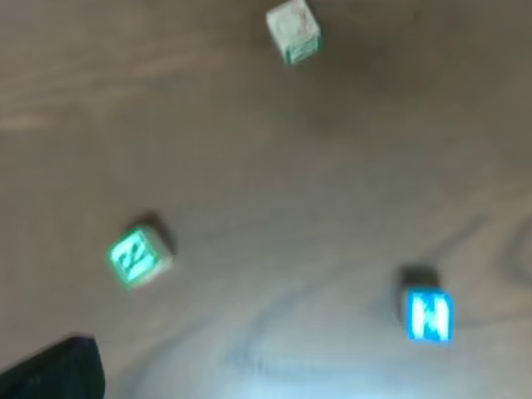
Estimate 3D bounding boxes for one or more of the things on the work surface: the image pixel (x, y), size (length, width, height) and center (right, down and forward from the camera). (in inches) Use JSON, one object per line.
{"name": "green letter cube", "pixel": [141, 255], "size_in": [1.4, 1.3, 1.2], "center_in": [-3.4, 1.6, 14.2]}

